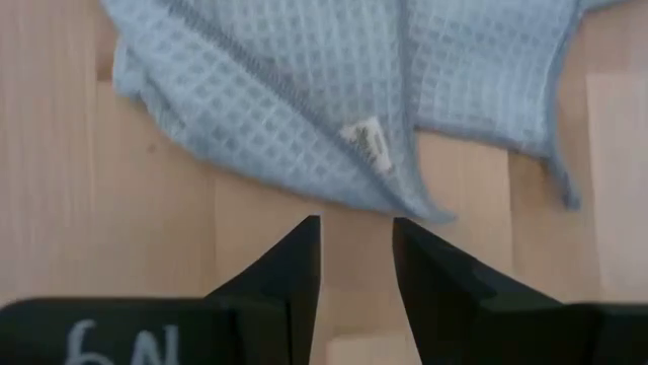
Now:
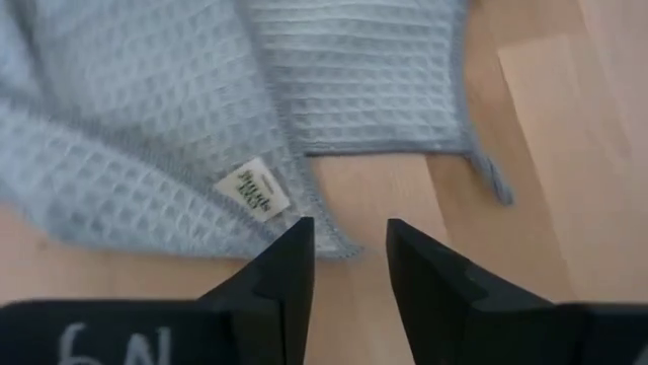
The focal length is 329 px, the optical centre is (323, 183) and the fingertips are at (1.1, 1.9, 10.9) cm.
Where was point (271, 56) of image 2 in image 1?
[407, 29]
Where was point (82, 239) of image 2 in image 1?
[213, 153]
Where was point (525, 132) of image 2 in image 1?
[594, 151]
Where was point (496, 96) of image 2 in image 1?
[576, 115]
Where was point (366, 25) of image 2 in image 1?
[490, 24]
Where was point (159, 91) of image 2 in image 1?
[301, 31]
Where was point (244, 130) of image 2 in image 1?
[370, 89]
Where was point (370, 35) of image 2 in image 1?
[490, 34]
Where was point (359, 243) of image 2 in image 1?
[450, 213]
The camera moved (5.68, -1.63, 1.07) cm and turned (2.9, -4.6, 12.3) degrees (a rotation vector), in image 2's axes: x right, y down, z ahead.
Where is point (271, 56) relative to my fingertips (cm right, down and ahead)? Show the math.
Same point in image 1: (407, 29)
Lens distortion: small
With the camera's turn undone = (407, 29) rotated by (-2.9, 4.6, -12.3) degrees = (400, 29)
Parallax in x = 400 - 271 = 129 px
Pixels from centre = 400 - 323 = 77 px
Depth = (focal length * move right - pixels from centre * move ahead) / parallax = (329 * 5.68 - 77 * 1.07) / 129 = (1868.72 - 82.39) / 129 = 1786.33 / 129 = 13.8 cm
Right of the camera = (x - centre x) * depth / focal length = (271 - 323) * 13.8 / 329 = -2.2 cm
Down from the camera = (y - centre y) * depth / focal length = (56 - 183) * 13.8 / 329 = -5.3 cm
From the fingertips = (right, down, depth) - fingertips = (-2.2, -5.3, 13.8) - (1.1, 1.9, 10.9) = (-3.3, -7.2, 2.9) cm
Would closing now pinch that exact spot? no
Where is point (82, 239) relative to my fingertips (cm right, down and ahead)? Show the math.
Same point in image 1: (213, 153)
Lens distortion: small
With the camera's turn undone = (213, 153) rotated by (-2.9, 4.6, -12.3) degrees = (240, 191)
Parallax in x = 240 - 82 = 158 px
Pixels from centre = 240 - 323 = -83 px
Depth = (focal length * move right - pixels from centre * move ahead) / parallax = (329 * 5.68 - (-83) * 1.07) / 158 = (1868.72 - (-88.81)) / 158 = 1957.53 / 158 = 12.4 cm
Right of the camera = (x - centre x) * depth / focal length = (82 - 323) * 12.4 / 329 = -9.1 cm
Down from the camera = (y - centre y) * depth / focal length = (239 - 183) * 12.4 / 329 = 2.1 cm
From the fingertips = (right, down, depth) - fingertips = (-9.1, 2.1, 12.4) - (1.1, 1.9, 10.9) = (-10.2, 0.2, 1.5) cm
Would closing now pinch that exact spot? no
